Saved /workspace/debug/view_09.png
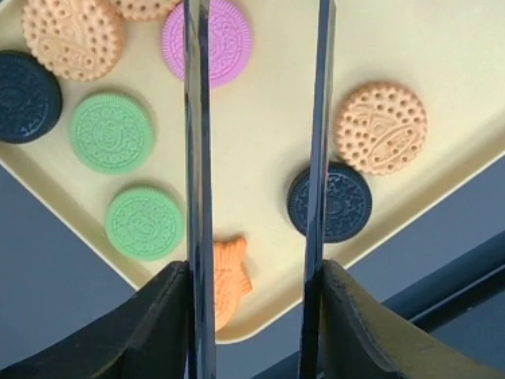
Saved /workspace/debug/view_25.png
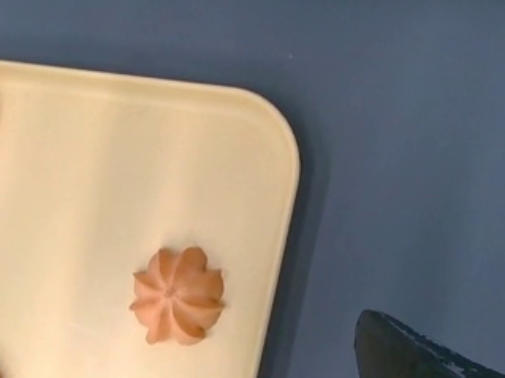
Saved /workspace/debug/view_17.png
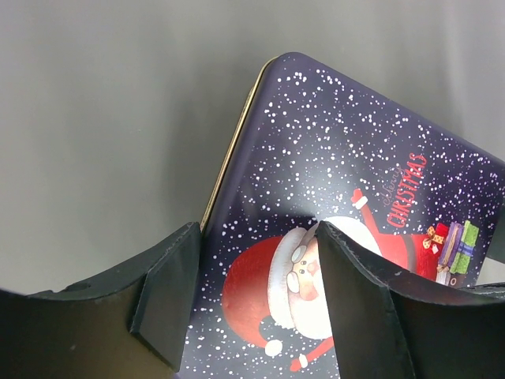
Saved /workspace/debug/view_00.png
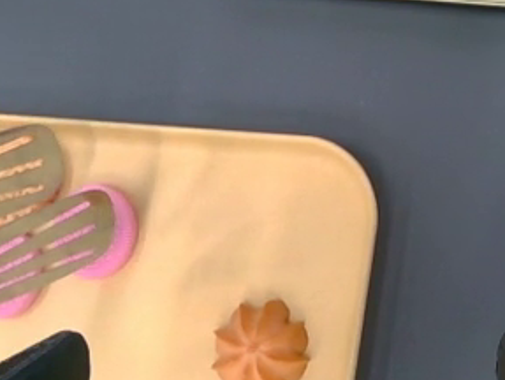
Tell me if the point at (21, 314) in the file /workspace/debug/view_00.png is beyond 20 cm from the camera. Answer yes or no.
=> Yes.
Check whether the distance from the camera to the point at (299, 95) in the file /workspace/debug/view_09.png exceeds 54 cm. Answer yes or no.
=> No.
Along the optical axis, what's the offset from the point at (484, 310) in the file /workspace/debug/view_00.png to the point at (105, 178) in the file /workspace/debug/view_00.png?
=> Something like 7.8 cm.
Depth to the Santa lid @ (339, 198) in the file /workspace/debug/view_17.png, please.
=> Maybe 15.0 cm.
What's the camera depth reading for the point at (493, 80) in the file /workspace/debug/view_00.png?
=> It's roughly 27.5 cm from the lens.
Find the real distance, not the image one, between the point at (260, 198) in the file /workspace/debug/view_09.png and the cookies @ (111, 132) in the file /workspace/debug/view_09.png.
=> The distance is about 8.8 cm.
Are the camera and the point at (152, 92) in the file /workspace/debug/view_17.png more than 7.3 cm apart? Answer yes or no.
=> Yes.
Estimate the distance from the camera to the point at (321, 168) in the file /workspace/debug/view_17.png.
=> Estimated at 14.5 cm.
